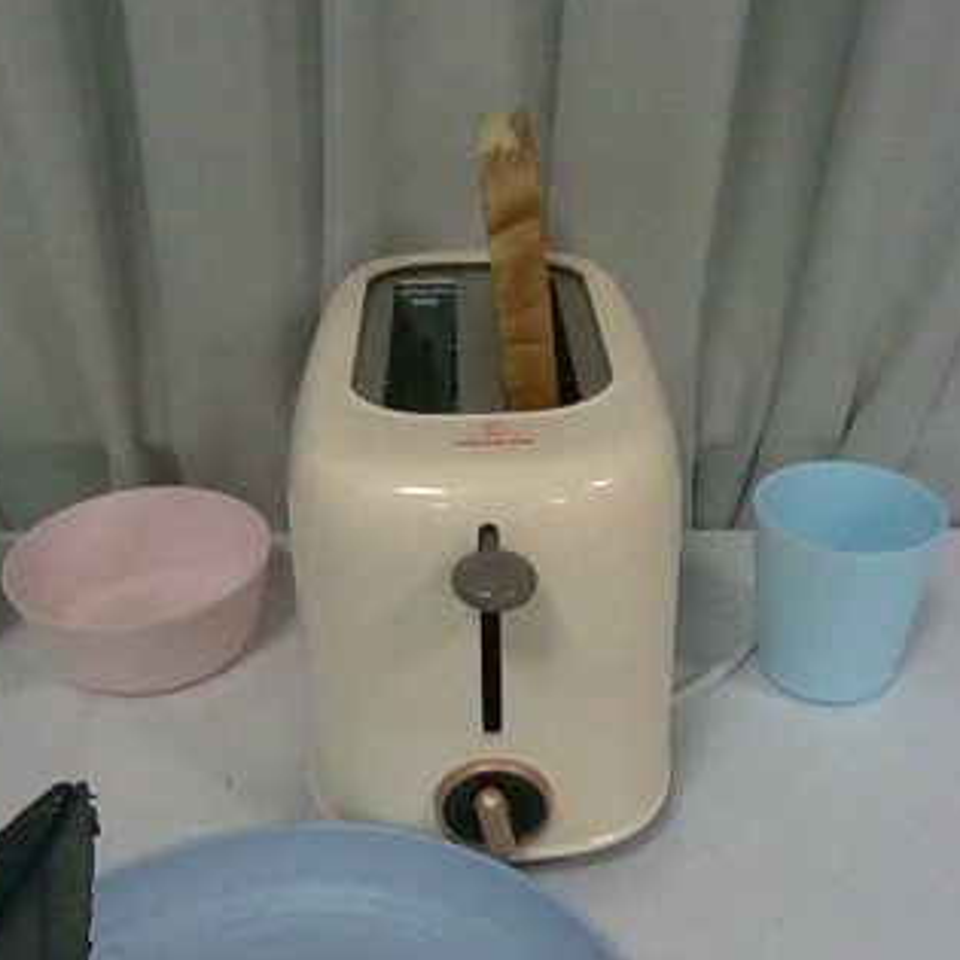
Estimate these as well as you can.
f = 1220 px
[request] I need the length of the blue cup.
(a) 4 in
(b) 3 in
[reply] (a)
[request] I want the one farther from the camera, the cream toaster or the blue cup.
(a) the blue cup
(b) the cream toaster
[reply] (a)
[request] Does the blue cup measure wider than 5 in across?
(a) Yes
(b) No
[reply] (b)
[request] How far does the bread slice lie from the point of view of this shot?
(a) 16 in
(b) 40 in
(c) 64 in
(d) 25 in
[reply] (a)
[request] How much is the distance from the cream toaster near column 486, row 550 to the blue cup near column 851, row 592?
(a) 2 in
(b) 8 in
(c) 3 in
(d) 5 in
[reply] (b)
